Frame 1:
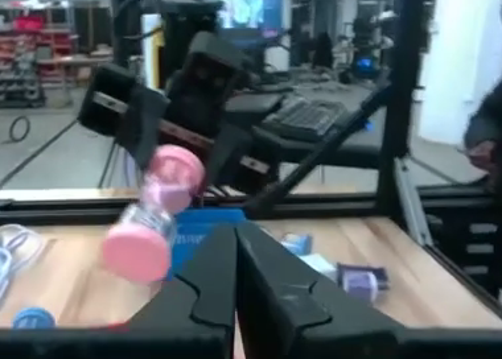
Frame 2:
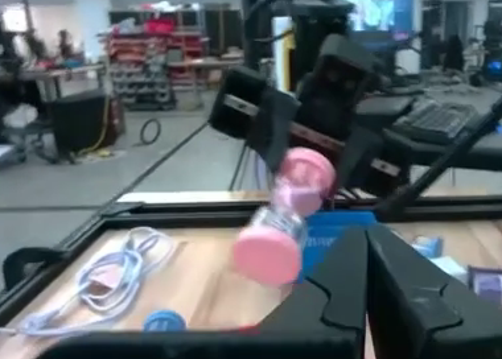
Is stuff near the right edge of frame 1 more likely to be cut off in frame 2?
Yes.
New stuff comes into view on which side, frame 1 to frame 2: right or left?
Left.
